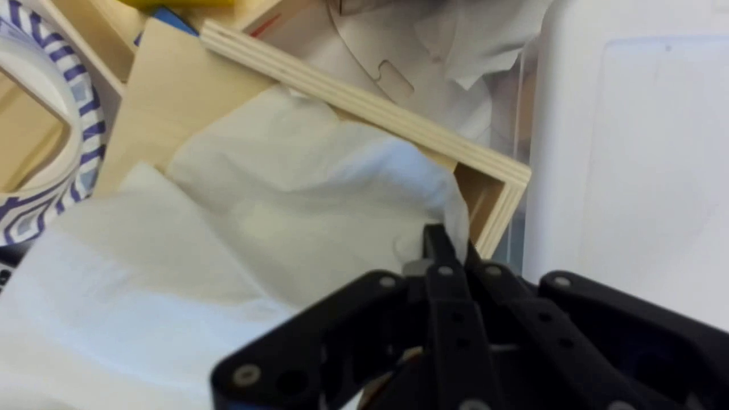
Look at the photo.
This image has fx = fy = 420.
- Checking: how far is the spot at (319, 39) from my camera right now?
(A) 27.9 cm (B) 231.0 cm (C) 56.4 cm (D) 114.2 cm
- (A)
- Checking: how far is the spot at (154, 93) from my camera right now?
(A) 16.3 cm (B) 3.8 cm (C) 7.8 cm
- (A)
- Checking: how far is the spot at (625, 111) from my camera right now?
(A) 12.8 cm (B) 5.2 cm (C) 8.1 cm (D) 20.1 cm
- (D)
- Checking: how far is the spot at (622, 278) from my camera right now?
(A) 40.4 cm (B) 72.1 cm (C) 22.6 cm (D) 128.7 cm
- (C)
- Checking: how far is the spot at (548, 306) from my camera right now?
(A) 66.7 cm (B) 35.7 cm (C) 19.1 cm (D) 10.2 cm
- (D)
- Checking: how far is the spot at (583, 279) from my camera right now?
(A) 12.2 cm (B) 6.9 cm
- (A)
